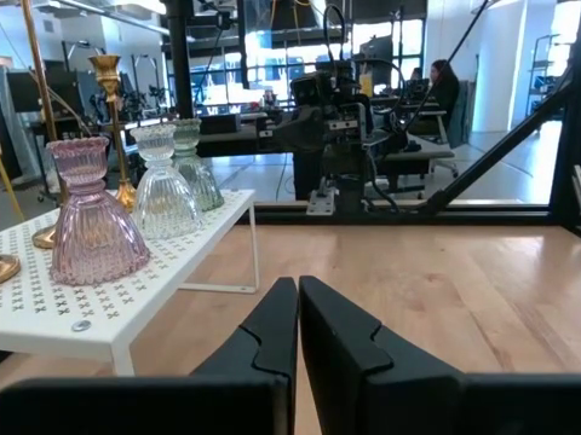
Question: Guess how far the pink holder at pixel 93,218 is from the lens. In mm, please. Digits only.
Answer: 250

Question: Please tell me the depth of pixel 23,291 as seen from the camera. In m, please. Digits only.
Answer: 0.237

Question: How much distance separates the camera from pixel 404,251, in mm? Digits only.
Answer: 632

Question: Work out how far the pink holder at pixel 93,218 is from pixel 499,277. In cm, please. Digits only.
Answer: 50.4

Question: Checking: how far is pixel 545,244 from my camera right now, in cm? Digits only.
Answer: 64.3

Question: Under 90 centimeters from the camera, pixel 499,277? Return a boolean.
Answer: True

